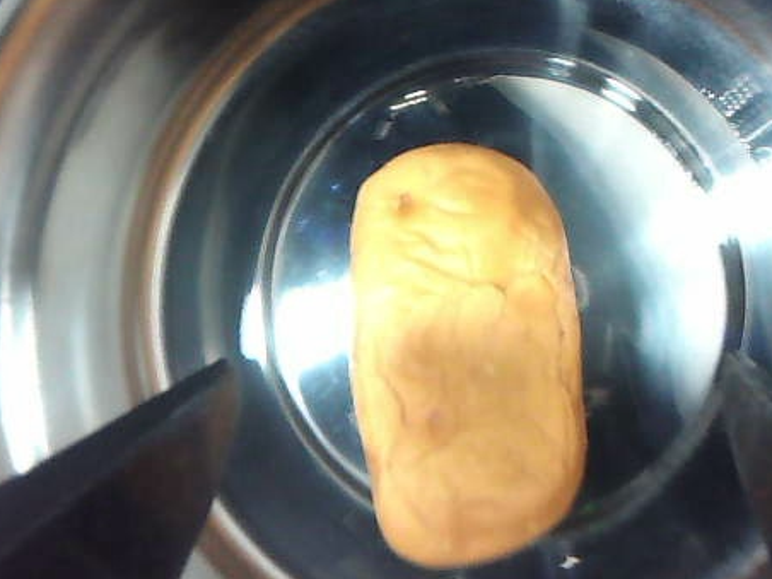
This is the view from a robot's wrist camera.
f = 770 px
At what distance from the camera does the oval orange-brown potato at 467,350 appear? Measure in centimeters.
15.0 cm.

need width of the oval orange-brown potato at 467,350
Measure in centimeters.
4.7 cm.

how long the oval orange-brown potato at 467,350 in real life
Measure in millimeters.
85 mm.

